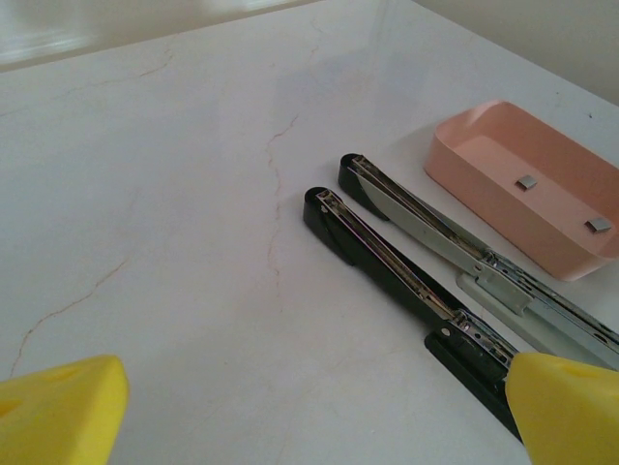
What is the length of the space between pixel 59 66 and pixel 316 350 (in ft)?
1.30

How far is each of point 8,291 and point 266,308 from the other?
0.17 metres

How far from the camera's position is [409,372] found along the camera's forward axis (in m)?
0.25

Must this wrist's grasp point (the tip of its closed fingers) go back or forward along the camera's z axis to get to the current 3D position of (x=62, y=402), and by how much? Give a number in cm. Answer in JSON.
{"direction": "back", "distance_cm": 2.1}

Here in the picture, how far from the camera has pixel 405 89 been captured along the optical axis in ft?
1.55

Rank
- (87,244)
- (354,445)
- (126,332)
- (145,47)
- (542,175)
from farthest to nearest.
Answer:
(145,47), (542,175), (87,244), (126,332), (354,445)

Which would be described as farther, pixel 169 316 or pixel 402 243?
pixel 402 243

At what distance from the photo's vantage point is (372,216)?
1.075 feet

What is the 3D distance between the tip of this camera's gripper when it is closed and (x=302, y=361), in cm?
15.5

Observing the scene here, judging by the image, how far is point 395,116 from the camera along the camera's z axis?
0.43 metres

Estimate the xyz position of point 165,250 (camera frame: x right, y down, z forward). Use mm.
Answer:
(-105, 14, 278)

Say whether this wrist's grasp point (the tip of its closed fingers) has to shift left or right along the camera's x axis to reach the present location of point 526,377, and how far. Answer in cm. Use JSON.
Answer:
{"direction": "right", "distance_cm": 4.8}

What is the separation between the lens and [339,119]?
411 mm

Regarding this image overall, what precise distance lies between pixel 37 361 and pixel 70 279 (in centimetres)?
5.5

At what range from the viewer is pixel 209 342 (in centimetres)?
24.0

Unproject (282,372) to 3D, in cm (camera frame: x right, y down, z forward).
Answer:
(-1.7, 8.7, 23.5)

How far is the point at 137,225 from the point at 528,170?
0.38m

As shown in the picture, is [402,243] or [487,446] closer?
[487,446]

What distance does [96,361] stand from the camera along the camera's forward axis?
8.5cm

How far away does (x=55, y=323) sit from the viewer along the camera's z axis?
0.23 meters

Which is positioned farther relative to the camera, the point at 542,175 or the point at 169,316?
the point at 542,175

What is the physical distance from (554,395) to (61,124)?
406 millimetres

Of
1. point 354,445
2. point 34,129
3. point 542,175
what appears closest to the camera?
point 354,445

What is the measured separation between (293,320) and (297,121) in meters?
0.22

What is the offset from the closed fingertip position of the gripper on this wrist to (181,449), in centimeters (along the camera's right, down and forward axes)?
(-7.1, 8.1, 10.9)

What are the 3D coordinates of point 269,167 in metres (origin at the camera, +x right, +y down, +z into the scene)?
(-0.037, -0.059, 0.348)

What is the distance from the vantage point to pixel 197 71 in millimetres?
429
